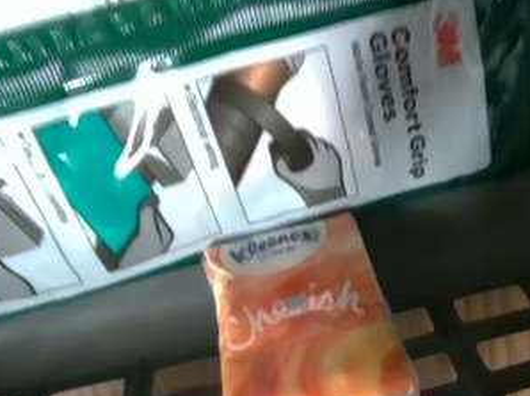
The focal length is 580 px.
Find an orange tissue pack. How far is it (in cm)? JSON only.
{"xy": [310, 345], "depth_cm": 15.6}
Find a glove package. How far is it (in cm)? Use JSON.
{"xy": [136, 114], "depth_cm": 16.5}
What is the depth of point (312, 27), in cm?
16.5
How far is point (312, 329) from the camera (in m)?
0.16
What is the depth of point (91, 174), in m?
0.17
